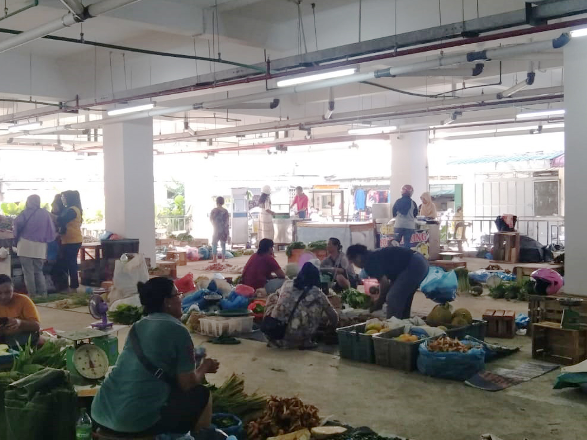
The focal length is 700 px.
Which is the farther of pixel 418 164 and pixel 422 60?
pixel 418 164

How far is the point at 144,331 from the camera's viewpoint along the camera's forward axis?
14.0ft

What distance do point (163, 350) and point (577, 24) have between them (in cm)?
563

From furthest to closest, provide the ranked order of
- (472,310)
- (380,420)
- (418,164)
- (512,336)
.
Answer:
(418,164)
(472,310)
(512,336)
(380,420)

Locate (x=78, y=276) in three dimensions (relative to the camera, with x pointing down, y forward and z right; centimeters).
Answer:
(118, 1432, -448)

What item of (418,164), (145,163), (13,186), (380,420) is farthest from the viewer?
(13,186)

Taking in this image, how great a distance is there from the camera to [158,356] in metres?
4.24

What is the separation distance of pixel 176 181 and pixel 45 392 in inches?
1247

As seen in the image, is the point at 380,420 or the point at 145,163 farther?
the point at 145,163

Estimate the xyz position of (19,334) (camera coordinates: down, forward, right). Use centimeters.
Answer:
(122, 731, -293)

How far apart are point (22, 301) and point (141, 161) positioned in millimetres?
9175

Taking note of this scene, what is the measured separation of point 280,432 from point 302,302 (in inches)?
130

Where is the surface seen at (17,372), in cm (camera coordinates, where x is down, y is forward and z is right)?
(130, 579, -235)

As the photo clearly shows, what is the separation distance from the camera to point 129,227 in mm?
16009

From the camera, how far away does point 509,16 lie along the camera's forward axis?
7857mm

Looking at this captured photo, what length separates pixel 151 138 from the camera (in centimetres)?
1679

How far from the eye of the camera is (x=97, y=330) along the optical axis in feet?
21.3

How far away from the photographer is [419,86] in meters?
16.8

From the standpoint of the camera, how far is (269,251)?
11.0 metres

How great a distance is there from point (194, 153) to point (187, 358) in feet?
86.4

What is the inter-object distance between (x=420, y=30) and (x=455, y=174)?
774 inches

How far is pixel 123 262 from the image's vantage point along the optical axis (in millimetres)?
11274

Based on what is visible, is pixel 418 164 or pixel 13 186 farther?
pixel 13 186
